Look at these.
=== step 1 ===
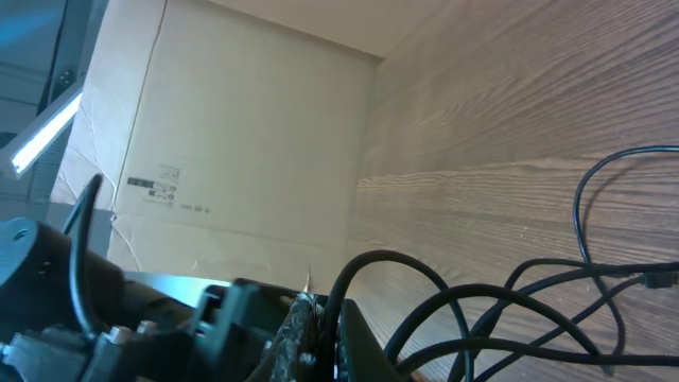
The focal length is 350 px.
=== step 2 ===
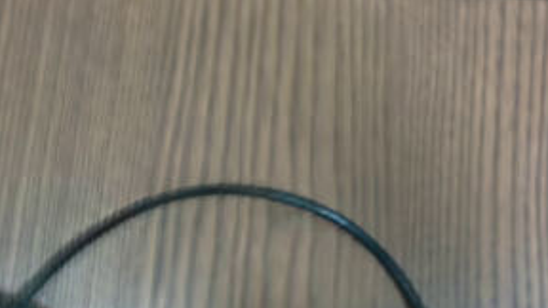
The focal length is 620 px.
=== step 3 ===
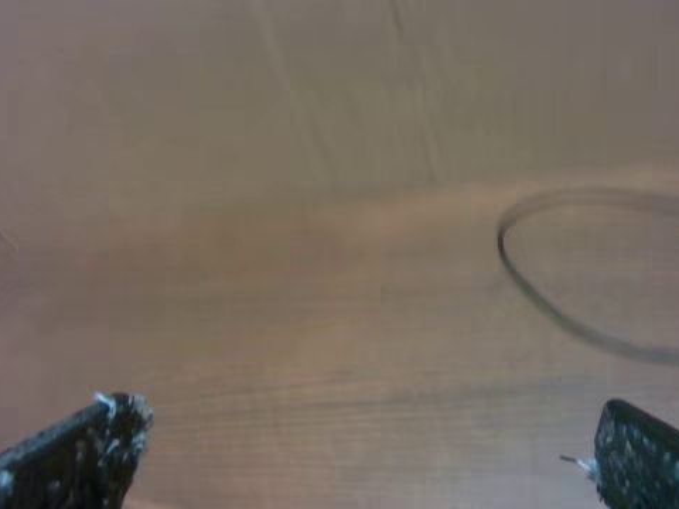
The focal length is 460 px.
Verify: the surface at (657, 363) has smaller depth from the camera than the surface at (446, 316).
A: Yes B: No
A: Yes
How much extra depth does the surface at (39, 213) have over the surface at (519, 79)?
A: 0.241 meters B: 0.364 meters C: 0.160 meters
B: 0.364 meters
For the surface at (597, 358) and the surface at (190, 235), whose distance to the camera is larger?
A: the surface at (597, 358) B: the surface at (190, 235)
B: the surface at (190, 235)
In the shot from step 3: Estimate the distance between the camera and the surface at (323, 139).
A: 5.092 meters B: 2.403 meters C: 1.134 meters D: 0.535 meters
D: 0.535 meters
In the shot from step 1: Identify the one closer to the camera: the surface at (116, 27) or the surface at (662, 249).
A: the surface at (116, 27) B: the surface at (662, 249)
B: the surface at (662, 249)
